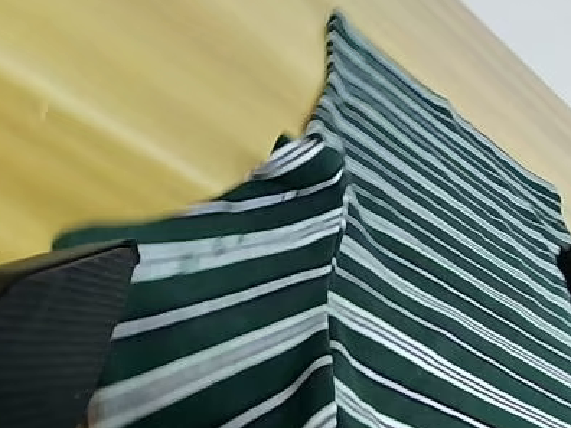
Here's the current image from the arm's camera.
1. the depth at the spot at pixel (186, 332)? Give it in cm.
14.3
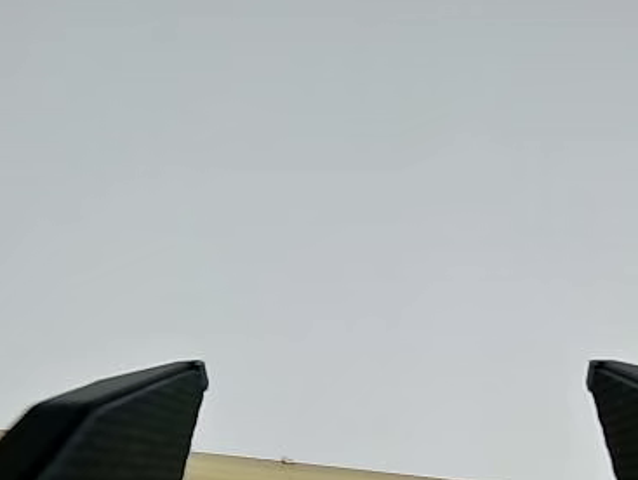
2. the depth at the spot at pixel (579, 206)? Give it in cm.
63.5
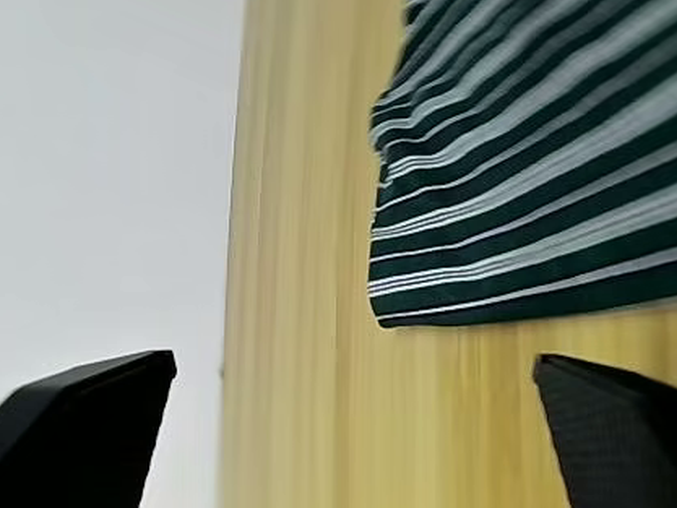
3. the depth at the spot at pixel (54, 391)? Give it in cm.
6.4
